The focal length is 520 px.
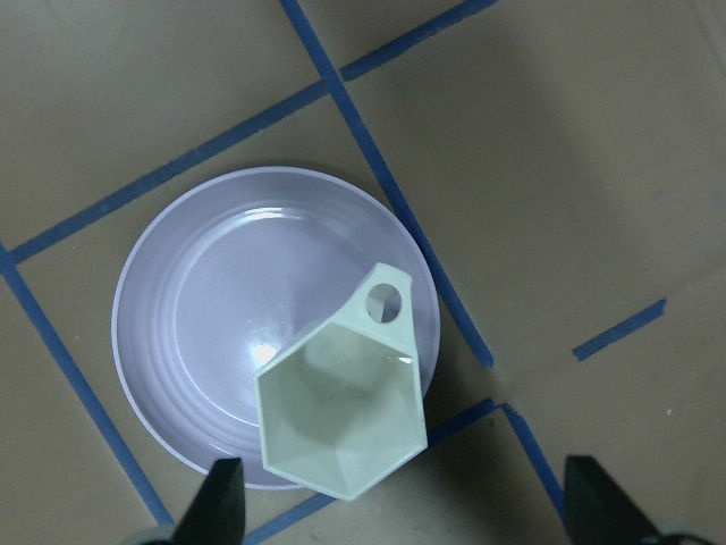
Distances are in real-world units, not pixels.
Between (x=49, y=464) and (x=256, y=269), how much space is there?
0.189 metres

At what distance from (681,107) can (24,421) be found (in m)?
0.484

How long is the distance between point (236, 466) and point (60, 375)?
26.1 cm

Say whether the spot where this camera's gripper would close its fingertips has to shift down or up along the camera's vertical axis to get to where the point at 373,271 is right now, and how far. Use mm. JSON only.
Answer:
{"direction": "up", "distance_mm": 58}

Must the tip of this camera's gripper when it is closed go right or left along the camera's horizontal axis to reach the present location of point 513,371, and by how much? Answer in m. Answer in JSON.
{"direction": "right", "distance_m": 0.087}

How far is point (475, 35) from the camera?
34.2cm

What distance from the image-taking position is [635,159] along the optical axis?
354mm

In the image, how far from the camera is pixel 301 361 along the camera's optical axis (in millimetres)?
345

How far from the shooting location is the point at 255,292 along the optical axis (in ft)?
1.118

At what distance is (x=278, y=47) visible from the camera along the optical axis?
33.4 cm

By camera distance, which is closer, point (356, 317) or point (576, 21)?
point (356, 317)

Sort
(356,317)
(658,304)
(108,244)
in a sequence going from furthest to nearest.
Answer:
(658,304) → (108,244) → (356,317)

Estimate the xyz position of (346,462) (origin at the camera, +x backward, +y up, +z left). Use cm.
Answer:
(-27.8, -10.1, 1.1)

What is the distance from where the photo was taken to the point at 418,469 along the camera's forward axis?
0.359 metres

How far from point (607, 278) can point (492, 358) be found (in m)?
0.095

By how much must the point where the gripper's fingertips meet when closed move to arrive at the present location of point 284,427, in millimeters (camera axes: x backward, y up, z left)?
(-115, -23, 56)

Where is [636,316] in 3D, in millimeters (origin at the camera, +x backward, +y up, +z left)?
(-361, -31, -185)

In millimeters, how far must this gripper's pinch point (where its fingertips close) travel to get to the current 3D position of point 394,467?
96

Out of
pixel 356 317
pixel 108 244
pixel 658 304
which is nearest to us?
pixel 356 317

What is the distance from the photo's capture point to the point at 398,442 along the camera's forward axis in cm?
27.4

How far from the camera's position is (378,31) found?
338mm

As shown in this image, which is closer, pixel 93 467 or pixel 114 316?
pixel 114 316

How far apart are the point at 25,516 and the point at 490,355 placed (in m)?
0.328

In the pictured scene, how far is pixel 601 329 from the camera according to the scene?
0.360 m

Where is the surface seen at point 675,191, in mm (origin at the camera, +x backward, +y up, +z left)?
(-357, 55, -210)

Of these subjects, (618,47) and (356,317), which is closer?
(356,317)

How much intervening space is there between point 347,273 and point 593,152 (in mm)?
184
